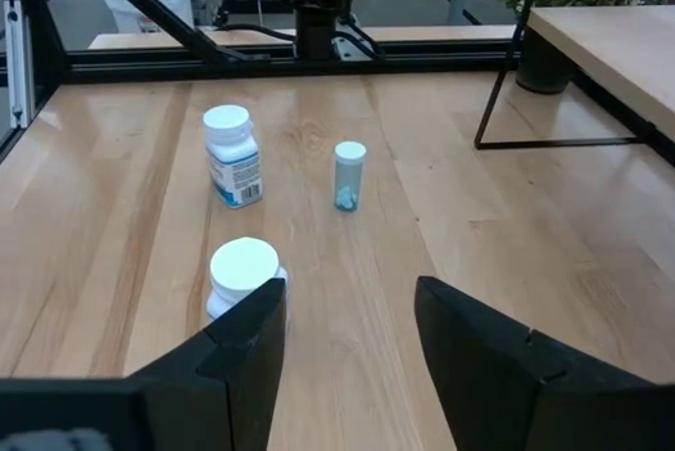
Q1. What's the remaining forward stroke to the vial? Measure in inches. Tell me briefly.
A1. About 10.2 inches, forward only.

